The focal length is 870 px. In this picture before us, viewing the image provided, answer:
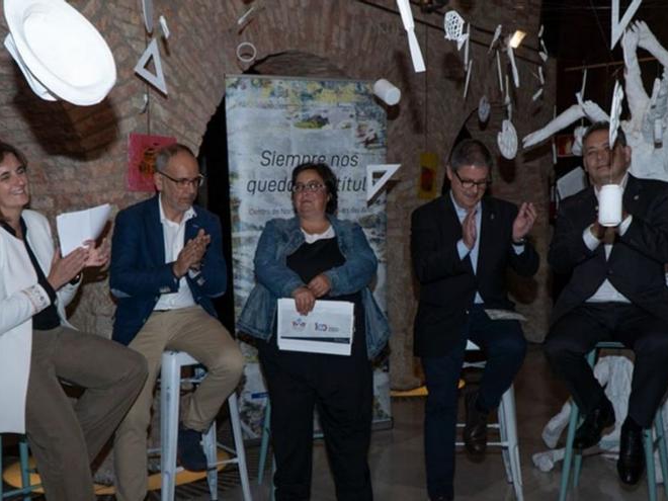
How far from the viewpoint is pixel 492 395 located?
359 centimetres

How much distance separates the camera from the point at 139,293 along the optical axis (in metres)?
3.56

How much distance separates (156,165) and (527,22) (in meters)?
5.22

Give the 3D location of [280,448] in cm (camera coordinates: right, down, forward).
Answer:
(-22, 80, 351)

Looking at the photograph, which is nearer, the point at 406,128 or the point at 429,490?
the point at 429,490

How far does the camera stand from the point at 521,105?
7947 millimetres

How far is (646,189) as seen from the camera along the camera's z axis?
3.62 m

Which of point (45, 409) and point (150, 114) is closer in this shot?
point (45, 409)

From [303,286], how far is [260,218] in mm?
1318

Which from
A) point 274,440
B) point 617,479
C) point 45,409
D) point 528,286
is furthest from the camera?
point 528,286

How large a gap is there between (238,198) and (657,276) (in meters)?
2.17

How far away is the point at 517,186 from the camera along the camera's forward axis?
324 inches

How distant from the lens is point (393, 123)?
6.10 meters

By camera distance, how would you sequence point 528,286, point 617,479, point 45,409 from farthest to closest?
point 528,286 → point 617,479 → point 45,409

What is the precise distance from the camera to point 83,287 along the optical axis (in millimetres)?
4211

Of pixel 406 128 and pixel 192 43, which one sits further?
pixel 406 128

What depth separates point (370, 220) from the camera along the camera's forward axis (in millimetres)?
5091

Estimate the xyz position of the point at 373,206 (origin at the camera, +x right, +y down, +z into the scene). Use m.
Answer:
(0.24, -0.26, 5.11)

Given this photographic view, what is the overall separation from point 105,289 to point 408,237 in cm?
276

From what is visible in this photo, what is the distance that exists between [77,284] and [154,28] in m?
1.49

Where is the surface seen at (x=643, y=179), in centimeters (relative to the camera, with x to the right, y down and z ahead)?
(130, -30, 365)

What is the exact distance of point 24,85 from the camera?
3977mm

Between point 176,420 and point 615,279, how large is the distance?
6.17 feet
